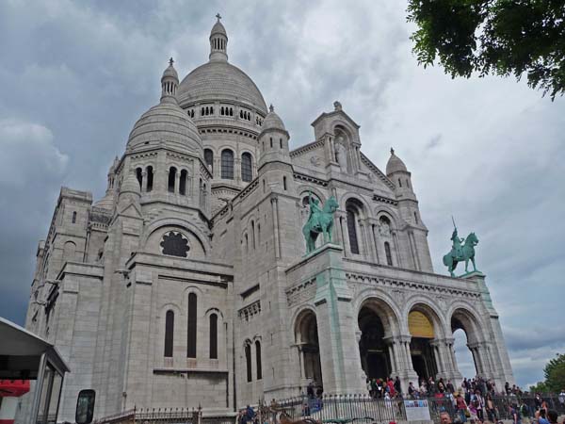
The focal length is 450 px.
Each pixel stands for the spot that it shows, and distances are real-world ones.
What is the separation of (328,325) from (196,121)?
34.4 m

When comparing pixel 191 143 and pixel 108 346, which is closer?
pixel 108 346

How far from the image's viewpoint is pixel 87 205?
3728 cm

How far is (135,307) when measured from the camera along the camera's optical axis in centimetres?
2688

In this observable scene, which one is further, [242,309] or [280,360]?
[242,309]

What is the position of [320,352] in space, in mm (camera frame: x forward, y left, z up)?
(22156, -1857, -6855)

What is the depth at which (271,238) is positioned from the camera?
27.9 m

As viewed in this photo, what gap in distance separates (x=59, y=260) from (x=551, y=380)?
227 ft

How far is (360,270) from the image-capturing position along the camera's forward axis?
24031 millimetres

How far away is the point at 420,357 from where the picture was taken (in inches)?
1078

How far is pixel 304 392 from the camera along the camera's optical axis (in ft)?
77.4

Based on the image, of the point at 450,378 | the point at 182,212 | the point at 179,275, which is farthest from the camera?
the point at 182,212

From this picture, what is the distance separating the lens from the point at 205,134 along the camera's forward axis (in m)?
49.3

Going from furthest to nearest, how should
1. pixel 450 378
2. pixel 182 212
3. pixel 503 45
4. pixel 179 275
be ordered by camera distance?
pixel 182 212 > pixel 179 275 > pixel 450 378 > pixel 503 45

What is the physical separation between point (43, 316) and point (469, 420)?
29.3 meters

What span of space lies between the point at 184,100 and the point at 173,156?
18.4 m

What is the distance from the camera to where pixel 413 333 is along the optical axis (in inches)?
970

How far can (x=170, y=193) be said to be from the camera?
35750 mm

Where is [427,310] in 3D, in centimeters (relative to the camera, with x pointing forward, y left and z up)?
(2595, -830, -561)

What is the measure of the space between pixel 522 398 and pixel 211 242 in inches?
912

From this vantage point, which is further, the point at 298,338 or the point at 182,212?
the point at 182,212

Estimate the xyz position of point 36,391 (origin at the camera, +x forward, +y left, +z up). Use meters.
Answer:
(7.39, 4.00, -2.91)

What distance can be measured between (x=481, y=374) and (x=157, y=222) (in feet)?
77.8
